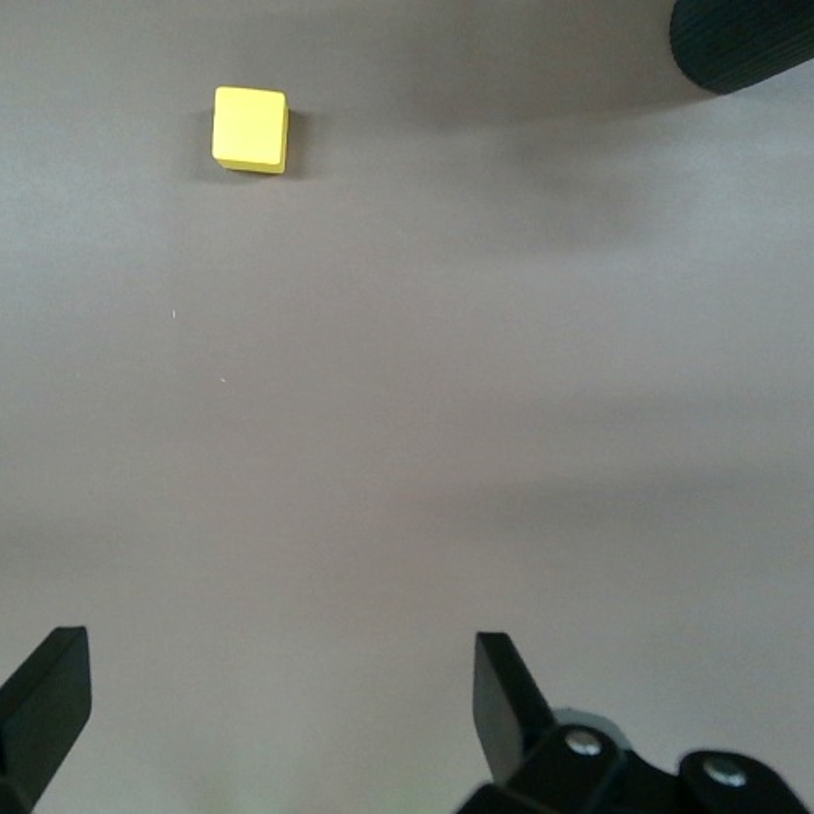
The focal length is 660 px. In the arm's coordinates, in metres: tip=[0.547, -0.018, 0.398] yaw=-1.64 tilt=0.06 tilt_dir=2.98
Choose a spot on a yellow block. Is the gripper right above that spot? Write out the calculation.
Yellow block: at (250, 117)
Spot straight below the gripper: (316, 397)
Error right in the picture: about -0.044 m
Error up in the picture: about 0.212 m
Picture right, in the arm's axes = (cos(yaw), sin(yaw)) = (cos(-1.64), sin(-1.64)) = (-0.069, -0.998)
Picture up, in the arm's axes = (-sin(yaw), cos(yaw)) = (0.998, -0.069)
Move = error right * picture right + error up * picture up = -0.044 * (-0.069, -0.998) + 0.212 * (0.998, -0.069) = (0.215, 0.029) m
New position = tip + move = (0.547, -0.018) + (0.215, 0.029) = (0.762, 0.011) m
Distance to move = sqrt(0.215^2 + 0.029^2) = 0.217 m
Lined up (within 0.02 m)? 0.217 >= 0.02, so no
